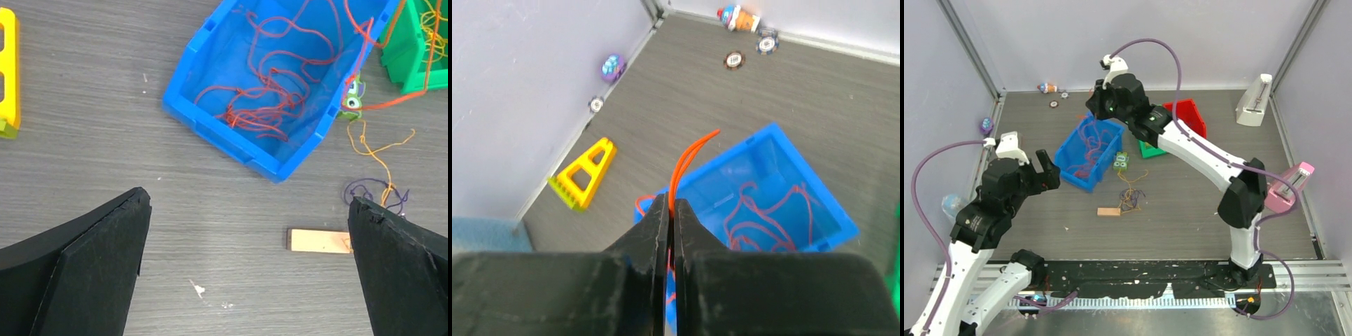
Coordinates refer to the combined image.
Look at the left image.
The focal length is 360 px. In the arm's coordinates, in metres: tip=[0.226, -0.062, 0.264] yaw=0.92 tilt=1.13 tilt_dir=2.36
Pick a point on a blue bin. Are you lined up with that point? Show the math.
Blue bin: at (191, 106)
Going straight down, the gripper lands at: (190, 227)
Error right in the image ≈ -0.009 m
Error up in the image ≈ 0.119 m
Image right, in the arm's axes = (cos(yaw), sin(yaw)) = (cos(0.92), sin(0.92)) = (0.606, 0.796)
Image up, in the arm's axes = (-sin(yaw), cos(yaw)) = (-0.796, 0.606)
Move = error right · image right + error up · image up = -0.009 · (0.606, 0.796) + 0.119 · (-0.796, 0.606) = (-0.100, 0.065) m
New position = tip + move = (0.226, -0.062) + (-0.100, 0.065) = (0.126, 0.003) m
Length of the move = √((-0.100)² + 0.065²) = 0.119 m
Lined up (within 0.02 m)? 0.119 ≥ 0.02, so no
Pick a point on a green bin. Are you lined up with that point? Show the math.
Green bin: at (438, 75)
Going straight down, the gripper lands at: (190, 227)
Error right in the image ≈ 0.321 m
Error up in the image ≈ 0.202 m
Image right, in the arm's axes = (cos(yaw), sin(yaw)) = (cos(0.92), sin(0.92)) = (0.606, 0.796)
Image up, in the arm's axes = (-sin(yaw), cos(yaw)) = (-0.796, 0.606)
Move = error right · image right + error up · image up = 0.321 · (0.606, 0.796) + 0.202 · (-0.796, 0.606) = (0.034, 0.378) m
New position = tip + move = (0.226, -0.062) + (0.034, 0.378) = (0.260, 0.316) m
Length of the move = √(0.034² + 0.378²) = 0.380 m
Lined up (within 0.02 m)? 0.380 ≥ 0.02, so no
